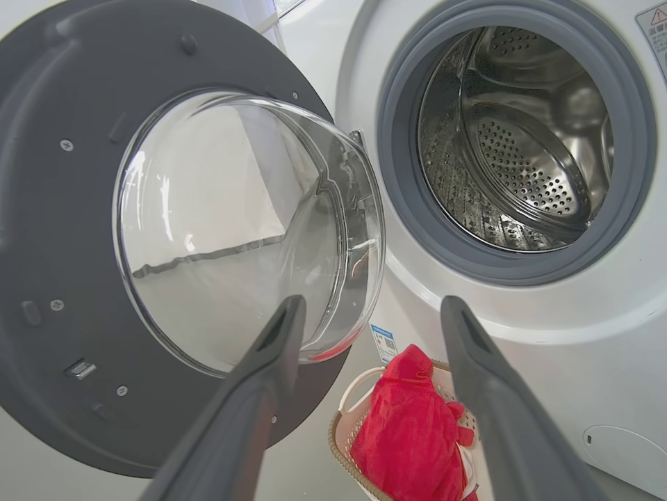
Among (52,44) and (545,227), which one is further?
(545,227)

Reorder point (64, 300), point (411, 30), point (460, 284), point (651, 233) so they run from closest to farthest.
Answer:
1. point (64, 300)
2. point (651, 233)
3. point (411, 30)
4. point (460, 284)

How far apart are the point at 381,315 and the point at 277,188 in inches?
15.43

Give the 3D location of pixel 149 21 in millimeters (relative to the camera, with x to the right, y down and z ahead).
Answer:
(-141, -175, 265)

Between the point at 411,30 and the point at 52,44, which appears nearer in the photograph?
the point at 52,44

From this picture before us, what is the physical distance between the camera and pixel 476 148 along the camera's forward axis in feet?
2.23

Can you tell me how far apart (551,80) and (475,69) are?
5.15 inches

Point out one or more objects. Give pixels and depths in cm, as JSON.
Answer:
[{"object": "door", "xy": [23, 209], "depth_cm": 20.7}]

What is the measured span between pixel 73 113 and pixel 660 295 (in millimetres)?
498

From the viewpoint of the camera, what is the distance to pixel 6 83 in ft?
0.67

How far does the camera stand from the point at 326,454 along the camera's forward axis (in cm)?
61.8

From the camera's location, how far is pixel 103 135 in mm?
240

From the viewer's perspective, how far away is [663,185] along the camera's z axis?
0.26 metres

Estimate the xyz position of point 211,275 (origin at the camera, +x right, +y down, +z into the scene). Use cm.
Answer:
(-10.3, 2.2, 29.8)

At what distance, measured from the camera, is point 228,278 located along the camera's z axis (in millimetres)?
308

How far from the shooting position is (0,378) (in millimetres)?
197

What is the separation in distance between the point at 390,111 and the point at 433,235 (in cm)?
18.0

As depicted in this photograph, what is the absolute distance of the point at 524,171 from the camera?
0.65 meters
